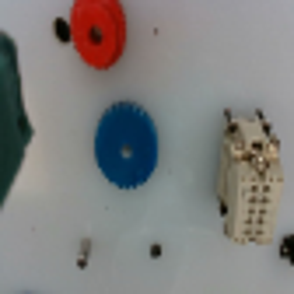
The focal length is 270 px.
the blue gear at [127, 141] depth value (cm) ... 25.4
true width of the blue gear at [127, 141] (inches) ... 2.3
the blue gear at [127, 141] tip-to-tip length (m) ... 0.085
